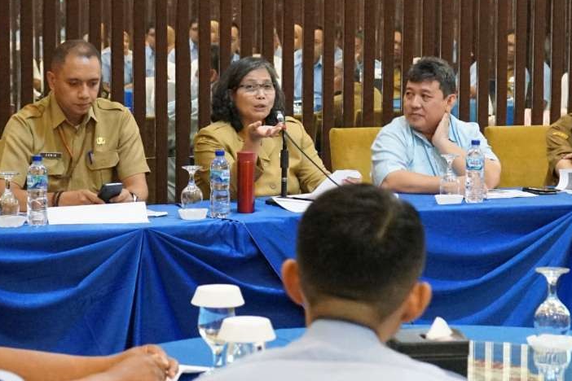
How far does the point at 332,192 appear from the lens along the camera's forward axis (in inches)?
55.5

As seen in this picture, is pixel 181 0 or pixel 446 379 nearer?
pixel 446 379

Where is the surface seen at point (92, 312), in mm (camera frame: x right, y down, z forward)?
(-612, 385, 3429)

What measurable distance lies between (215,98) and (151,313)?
1.30 metres

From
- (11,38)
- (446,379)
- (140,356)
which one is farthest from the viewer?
(11,38)

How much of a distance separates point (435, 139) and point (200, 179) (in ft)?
3.36

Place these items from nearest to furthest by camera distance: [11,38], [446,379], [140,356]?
[446,379]
[140,356]
[11,38]

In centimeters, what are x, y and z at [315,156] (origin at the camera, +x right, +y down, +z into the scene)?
(13, -14, 461)

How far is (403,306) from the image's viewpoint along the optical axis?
1.40 m

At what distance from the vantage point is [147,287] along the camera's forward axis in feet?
11.4

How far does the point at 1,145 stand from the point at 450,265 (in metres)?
1.77

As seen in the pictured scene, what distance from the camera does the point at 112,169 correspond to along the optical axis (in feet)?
14.7

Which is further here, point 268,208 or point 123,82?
point 123,82

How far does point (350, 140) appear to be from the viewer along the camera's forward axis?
485 centimetres

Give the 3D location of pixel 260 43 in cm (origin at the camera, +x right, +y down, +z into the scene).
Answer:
(-14, -78, 572)

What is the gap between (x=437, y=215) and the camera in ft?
12.5

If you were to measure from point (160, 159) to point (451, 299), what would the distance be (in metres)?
2.24

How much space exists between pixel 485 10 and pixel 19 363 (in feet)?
14.4

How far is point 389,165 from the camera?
14.6ft

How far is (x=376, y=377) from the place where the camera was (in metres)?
1.22

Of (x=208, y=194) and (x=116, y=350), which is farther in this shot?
(x=208, y=194)

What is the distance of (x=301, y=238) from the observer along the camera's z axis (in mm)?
1401

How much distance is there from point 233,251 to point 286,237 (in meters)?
0.19
